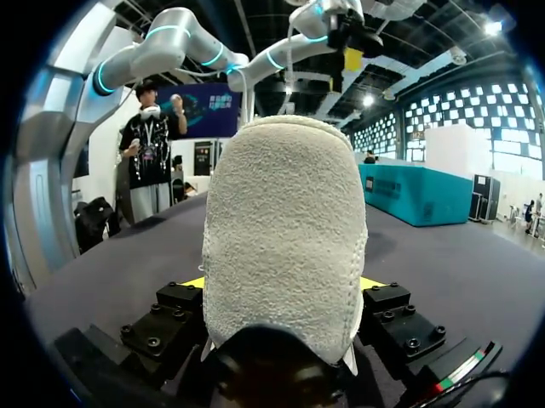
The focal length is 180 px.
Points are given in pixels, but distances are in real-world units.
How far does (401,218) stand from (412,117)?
6788 mm

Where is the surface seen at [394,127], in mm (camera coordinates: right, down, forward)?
(4204, -3089, 5365)

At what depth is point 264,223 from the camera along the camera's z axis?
0.058 meters

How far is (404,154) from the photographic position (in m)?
5.212

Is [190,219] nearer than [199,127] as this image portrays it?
Yes

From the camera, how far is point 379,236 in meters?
0.292

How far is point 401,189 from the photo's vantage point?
391mm

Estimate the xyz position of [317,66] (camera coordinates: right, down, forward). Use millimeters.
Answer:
(1053, -4538, 4309)

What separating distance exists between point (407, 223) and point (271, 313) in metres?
0.431

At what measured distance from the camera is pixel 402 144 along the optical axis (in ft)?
17.121

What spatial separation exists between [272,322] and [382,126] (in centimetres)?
790.5

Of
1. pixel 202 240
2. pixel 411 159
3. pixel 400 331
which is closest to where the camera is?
pixel 400 331

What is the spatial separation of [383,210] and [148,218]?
637 millimetres

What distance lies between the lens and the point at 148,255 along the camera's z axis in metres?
0.190

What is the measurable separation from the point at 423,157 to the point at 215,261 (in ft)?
21.094

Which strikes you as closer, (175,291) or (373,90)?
(175,291)

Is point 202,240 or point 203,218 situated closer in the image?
point 202,240

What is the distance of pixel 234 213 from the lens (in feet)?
0.201

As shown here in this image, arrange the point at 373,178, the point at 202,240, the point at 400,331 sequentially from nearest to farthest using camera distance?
the point at 400,331
the point at 202,240
the point at 373,178

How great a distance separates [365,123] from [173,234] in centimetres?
813.9

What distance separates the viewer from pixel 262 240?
2.24 inches

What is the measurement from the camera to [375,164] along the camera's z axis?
52.3 centimetres

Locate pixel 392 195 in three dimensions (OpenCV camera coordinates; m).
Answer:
(0.302, -0.039, 0.435)
